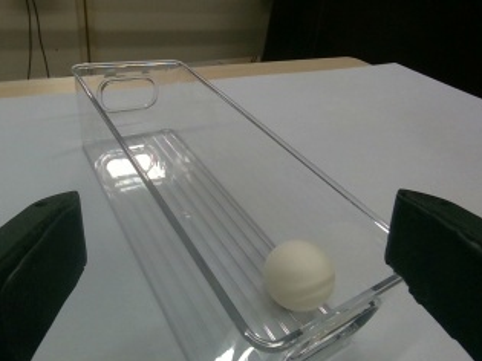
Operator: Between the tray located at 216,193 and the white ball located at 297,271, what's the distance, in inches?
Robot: 4.5 inches
